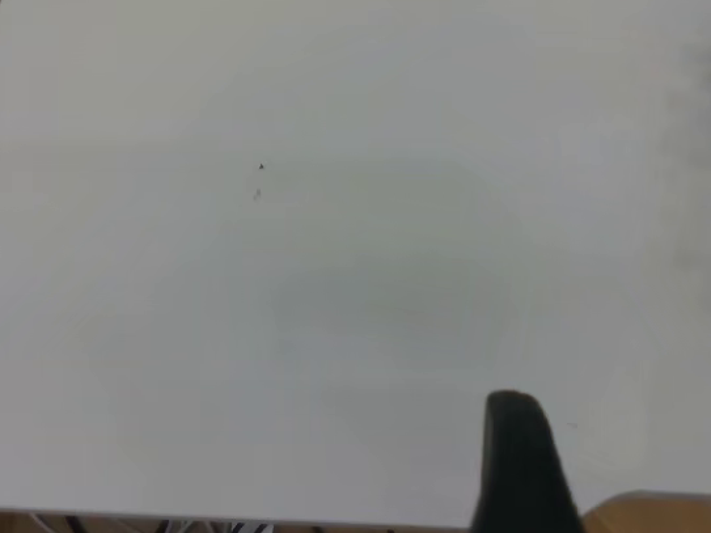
The point at x=318, y=29 lies at roughly 62.3 centimeters from the camera.
Looking through the camera, the point at x=351, y=390 is about 49.6 centimeters away.
From where the picture was taken, the point at x=376, y=520 is about 46.2 centimeters away.
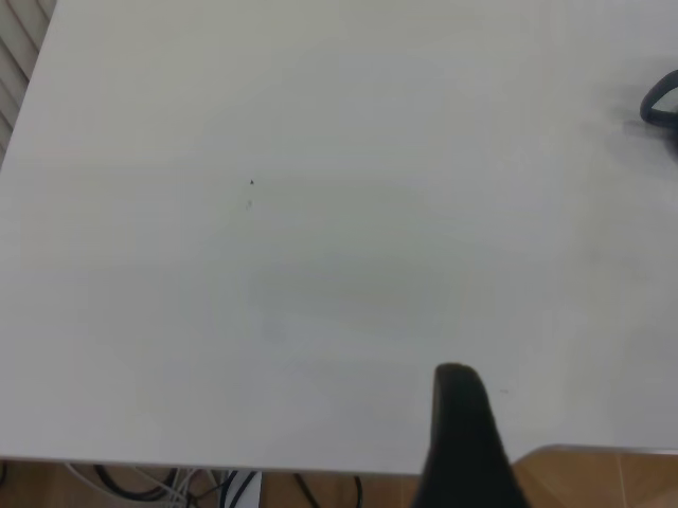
The point at x=269, y=383 lies at roughly 49.0 centimeters from the camera.
Looking through the camera, the point at x=34, y=382 is about 49.7 centimeters away.
From where the picture was taken, the point at x=640, y=198 is about 54.9 centimeters away.
